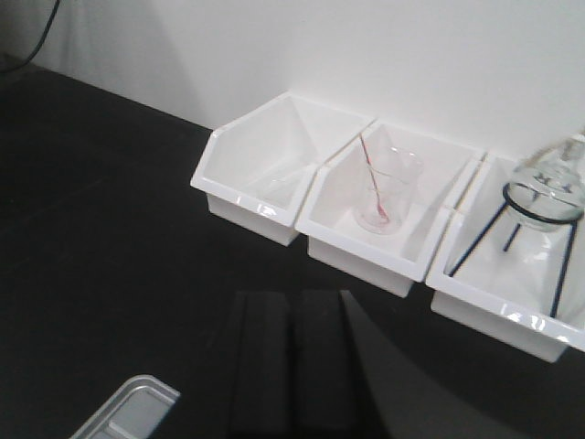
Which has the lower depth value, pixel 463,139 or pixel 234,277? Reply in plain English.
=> Closer: pixel 234,277
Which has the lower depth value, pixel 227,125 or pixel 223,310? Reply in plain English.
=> Closer: pixel 223,310
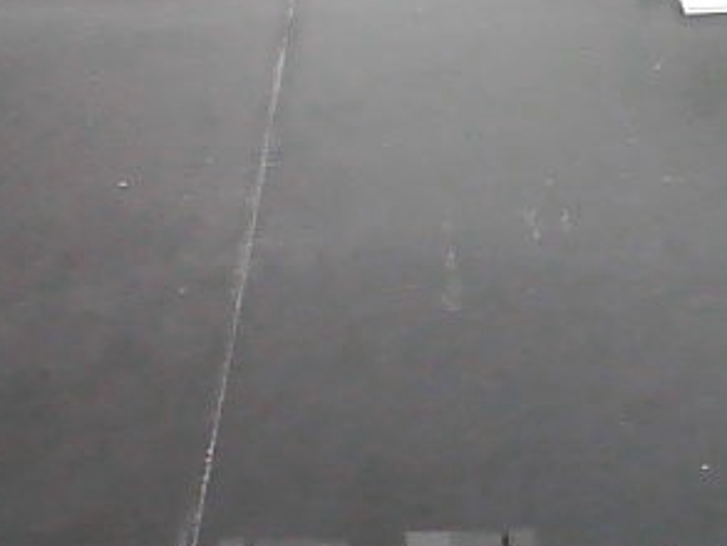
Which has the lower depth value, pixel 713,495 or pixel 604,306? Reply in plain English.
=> Closer: pixel 713,495
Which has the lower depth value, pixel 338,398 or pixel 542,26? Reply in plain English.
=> Closer: pixel 338,398
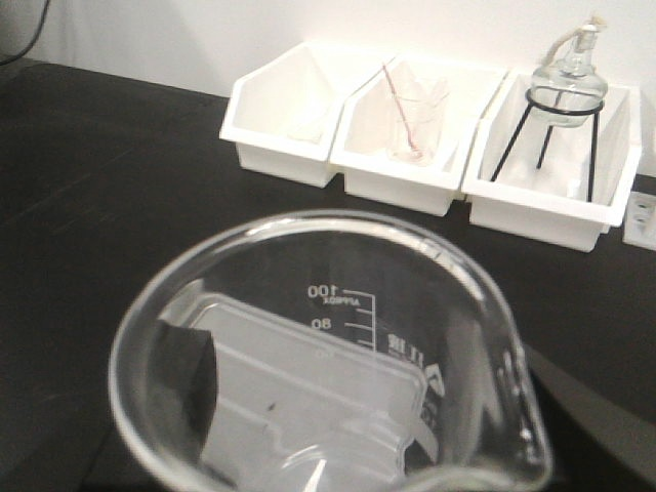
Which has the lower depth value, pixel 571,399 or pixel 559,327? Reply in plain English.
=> Closer: pixel 571,399
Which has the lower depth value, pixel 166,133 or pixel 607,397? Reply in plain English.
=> Closer: pixel 607,397
